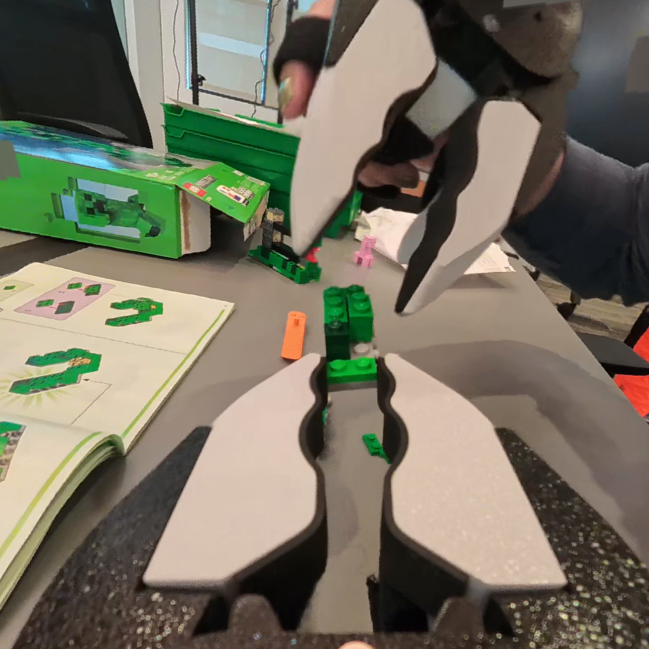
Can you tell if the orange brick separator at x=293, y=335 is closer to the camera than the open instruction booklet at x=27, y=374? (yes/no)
No.
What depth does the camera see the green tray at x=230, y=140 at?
Roughly 64.5 cm.
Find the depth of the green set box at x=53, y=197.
Roughly 44.1 cm.
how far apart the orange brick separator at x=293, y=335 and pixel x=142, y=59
Roughly 443.2 cm.
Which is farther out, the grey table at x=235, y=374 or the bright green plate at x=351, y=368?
The grey table.
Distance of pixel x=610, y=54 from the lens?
Roughly 242.0 cm.
